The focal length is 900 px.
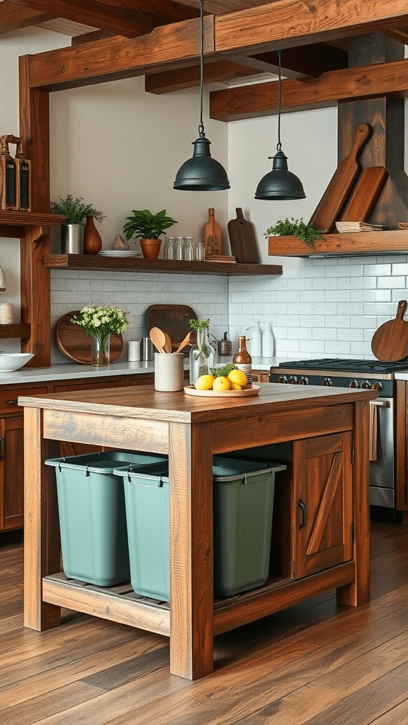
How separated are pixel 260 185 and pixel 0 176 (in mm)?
1762

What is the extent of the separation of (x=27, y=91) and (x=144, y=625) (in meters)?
3.85

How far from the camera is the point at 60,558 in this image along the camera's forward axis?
4297 mm

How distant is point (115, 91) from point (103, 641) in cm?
440

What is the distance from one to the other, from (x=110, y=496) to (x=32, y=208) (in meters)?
2.79

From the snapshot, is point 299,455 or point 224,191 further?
point 224,191

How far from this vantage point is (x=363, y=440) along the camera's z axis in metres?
4.23

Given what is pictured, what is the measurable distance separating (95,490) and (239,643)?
2.86 ft

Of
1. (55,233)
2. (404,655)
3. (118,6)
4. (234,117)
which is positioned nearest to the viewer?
(404,655)

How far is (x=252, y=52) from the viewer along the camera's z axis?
483cm

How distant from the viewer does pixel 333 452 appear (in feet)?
13.3

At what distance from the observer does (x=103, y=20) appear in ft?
16.4

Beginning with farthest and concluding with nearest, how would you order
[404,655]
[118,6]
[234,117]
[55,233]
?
[234,117] → [55,233] → [118,6] → [404,655]

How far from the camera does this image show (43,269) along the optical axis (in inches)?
240

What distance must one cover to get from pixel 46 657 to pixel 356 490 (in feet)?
5.19

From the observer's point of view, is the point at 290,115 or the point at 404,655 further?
the point at 290,115

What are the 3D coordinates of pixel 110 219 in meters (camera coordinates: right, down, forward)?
(-0.70, -1.07, 6.72)

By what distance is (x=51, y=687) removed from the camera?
324 cm

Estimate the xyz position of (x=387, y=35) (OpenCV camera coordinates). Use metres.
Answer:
(1.20, -2.13, 5.86)

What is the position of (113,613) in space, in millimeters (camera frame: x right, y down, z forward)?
(-369, 1027, 3680)

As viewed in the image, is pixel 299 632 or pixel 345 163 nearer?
pixel 299 632

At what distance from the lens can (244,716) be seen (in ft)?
9.85

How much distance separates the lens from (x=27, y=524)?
3979mm
